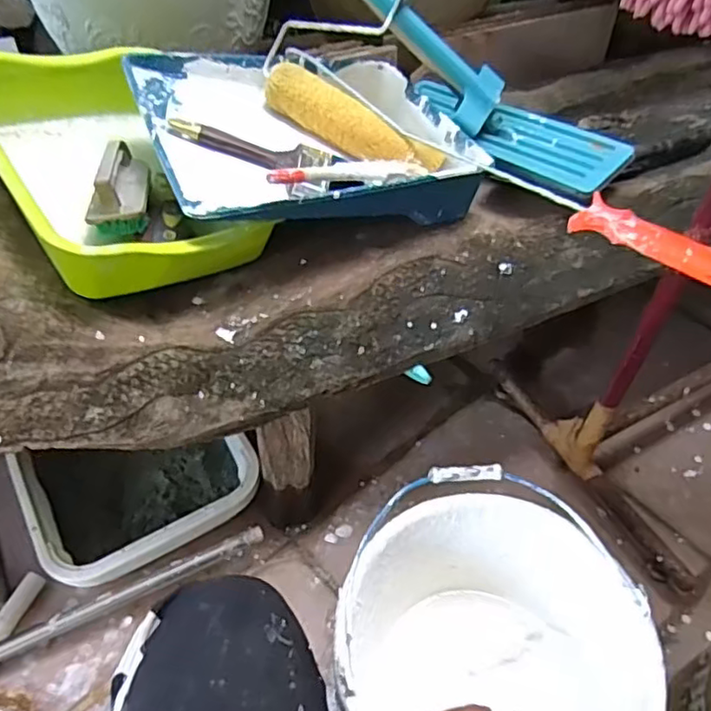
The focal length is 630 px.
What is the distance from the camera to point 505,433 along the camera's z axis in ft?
3.153

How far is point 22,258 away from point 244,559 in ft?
1.508

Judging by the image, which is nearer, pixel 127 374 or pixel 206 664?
pixel 206 664

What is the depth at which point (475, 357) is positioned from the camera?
1019mm

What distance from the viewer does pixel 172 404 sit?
2.003 ft

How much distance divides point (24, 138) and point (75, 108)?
0.077m

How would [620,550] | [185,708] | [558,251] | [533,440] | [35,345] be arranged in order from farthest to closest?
[533,440] → [620,550] → [558,251] → [35,345] → [185,708]

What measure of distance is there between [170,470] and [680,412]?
77.5 centimetres

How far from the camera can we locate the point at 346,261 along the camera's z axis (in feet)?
2.329

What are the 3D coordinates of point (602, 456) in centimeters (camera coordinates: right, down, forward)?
(36.0, 14.8, 91.8)

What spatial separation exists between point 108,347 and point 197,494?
0.339m

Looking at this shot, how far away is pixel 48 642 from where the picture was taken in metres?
0.759

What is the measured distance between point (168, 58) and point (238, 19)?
17.8cm

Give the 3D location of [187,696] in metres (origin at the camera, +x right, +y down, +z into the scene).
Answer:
(-0.126, 0.257, 0.472)

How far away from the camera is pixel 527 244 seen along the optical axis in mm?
747

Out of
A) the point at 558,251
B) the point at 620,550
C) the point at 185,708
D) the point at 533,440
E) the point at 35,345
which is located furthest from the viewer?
the point at 533,440

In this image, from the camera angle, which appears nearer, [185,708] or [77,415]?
[185,708]

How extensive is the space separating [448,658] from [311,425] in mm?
311

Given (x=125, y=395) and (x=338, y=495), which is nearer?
(x=125, y=395)

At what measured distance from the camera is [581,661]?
0.670 m

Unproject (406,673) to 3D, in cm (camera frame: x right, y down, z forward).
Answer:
(5.8, 36.5, 72.1)

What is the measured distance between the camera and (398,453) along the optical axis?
0.933 m

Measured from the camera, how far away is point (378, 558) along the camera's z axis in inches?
25.02
